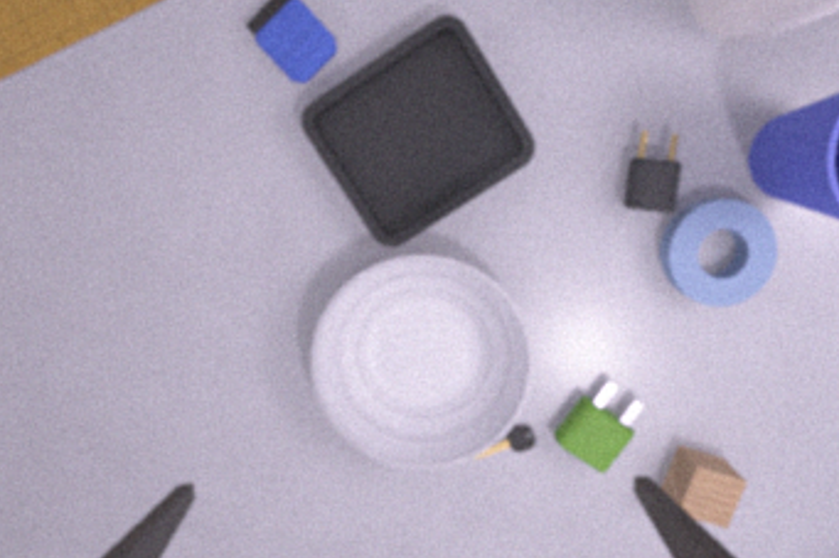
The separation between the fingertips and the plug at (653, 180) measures 30.0 cm.
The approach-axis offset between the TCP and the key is 28.2 cm.
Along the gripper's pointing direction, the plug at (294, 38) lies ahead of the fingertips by 27.8 cm.
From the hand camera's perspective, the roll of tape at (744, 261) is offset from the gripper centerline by 1.5 cm up.
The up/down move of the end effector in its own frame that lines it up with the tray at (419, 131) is 9.6 cm up.
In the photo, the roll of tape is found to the right of the gripper.
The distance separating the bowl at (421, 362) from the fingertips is 28.9 cm.
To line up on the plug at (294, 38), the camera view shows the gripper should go up.
